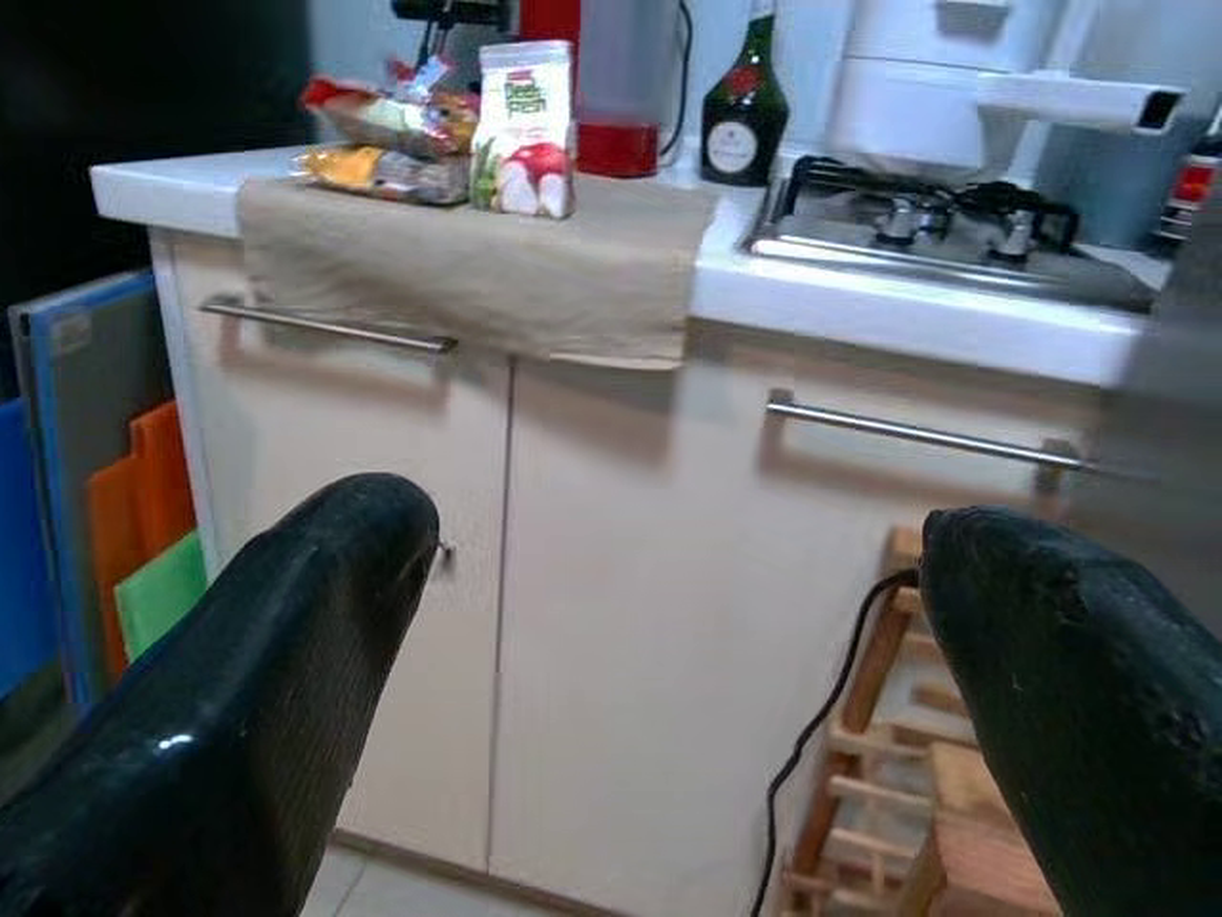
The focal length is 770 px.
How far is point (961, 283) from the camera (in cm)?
49.9
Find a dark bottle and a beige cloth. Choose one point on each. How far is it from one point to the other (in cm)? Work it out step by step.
Dark bottle: at (739, 117), depth: about 87.9 cm
Beige cloth: at (480, 258), depth: about 52.5 cm
Difference in the image plane: about 34.4 cm
Depth difference = 87.9 - 52.5 = 35.4 cm
Distance = sqrt(difference in the image plane^2 + depth difference^2) = sqrt(34.4^2 + 35.4^2) = 49.4 cm
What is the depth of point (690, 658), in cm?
64.1
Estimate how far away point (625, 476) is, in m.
0.58
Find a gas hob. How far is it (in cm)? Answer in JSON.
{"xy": [936, 228], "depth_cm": 60.1}
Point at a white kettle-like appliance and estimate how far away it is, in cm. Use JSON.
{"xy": [955, 79], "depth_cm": 72.2}
